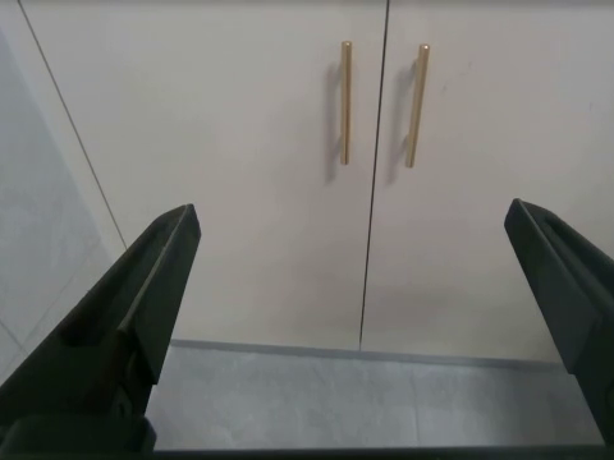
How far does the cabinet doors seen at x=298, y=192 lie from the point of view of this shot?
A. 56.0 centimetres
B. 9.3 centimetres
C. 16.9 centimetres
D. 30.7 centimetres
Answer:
A
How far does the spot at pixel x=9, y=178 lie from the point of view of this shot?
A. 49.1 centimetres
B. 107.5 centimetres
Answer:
A
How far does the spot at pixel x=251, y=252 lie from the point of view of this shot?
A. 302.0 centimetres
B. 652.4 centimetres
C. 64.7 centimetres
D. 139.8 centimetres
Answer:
C
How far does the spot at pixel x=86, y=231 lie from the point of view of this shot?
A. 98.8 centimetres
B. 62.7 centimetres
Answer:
B
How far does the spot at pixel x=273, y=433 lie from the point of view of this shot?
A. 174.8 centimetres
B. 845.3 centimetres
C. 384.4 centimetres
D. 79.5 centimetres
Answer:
D
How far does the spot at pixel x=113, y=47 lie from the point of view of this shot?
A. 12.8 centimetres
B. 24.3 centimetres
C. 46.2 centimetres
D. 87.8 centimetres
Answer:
C
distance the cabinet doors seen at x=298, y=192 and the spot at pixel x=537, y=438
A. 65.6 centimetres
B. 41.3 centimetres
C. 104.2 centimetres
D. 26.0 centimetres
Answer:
A
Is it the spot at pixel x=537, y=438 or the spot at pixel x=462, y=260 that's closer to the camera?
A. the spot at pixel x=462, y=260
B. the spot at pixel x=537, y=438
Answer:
A
